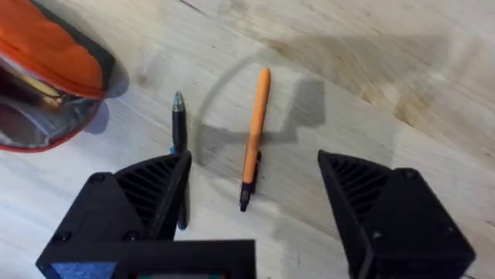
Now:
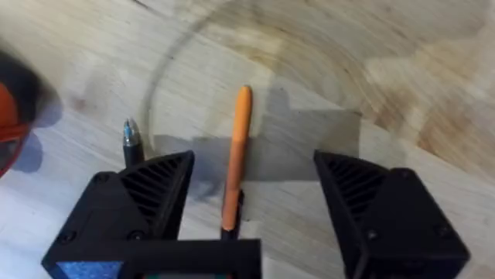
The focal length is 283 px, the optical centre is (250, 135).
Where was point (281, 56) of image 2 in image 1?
[292, 46]
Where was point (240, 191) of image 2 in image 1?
[258, 151]
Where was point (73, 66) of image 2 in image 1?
[141, 51]
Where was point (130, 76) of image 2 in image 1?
[181, 59]
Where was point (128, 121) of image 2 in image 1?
[177, 93]
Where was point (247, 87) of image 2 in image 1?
[267, 69]
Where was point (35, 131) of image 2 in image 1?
[106, 100]
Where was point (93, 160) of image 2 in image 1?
[147, 124]
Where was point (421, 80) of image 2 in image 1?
[395, 65]
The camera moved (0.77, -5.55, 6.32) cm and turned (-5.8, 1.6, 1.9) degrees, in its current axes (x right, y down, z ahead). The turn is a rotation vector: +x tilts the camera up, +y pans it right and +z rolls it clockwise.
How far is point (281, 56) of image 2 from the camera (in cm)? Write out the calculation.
Same point in image 1: (292, 46)
Lens distortion: small
Without the rotation = (292, 46) rotated by (5.8, -1.6, -1.9) degrees = (282, 12)
Shift in y = 12 - 56 = -44 px
Pixels from centre = 12 - 135 = -123 px
Depth = (focal length × move down - pixels from centre × move ahead) / shift = (283 × (-5.55) - (-123) × 6.32) / (-44) = (-1570.65 - (-777.36)) / (-44) = -793.29 / (-44) = 18.0 cm
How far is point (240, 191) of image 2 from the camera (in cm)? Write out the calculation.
Same point in image 1: (258, 151)
Lens distortion: small
Without the rotation = (258, 151) rotated by (5.8, -1.6, -1.9) degrees = (250, 122)
Shift in y = 122 - 191 = -69 px
Pixels from centre = 122 - 135 = -13 px
Depth = (focal length × move down - pixels from centre × move ahead) / shift = (283 × (-5.55) - (-13) × 6.32) / (-69) = (-1570.65 - (-82.16)) / (-69) = -1488.49 / (-69) = 21.6 cm
